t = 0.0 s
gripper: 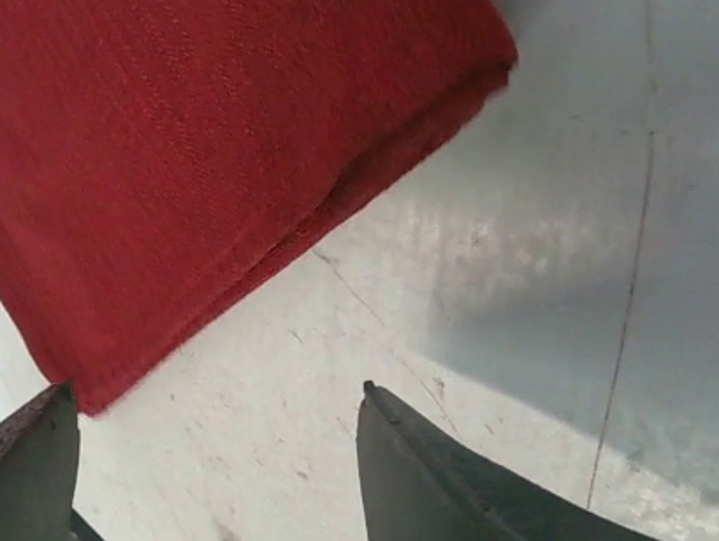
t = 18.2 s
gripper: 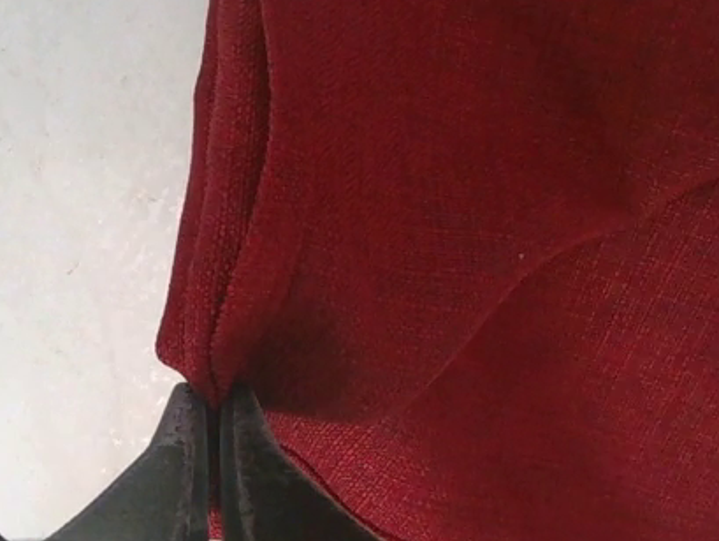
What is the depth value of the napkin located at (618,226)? 16.5 cm
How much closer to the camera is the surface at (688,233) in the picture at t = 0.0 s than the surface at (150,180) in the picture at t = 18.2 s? 7.9 cm
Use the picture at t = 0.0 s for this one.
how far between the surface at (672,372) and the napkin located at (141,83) 12.7 cm
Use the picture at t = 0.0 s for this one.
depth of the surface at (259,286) 18.0 cm
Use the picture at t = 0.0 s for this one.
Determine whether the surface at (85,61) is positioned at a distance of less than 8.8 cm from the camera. no
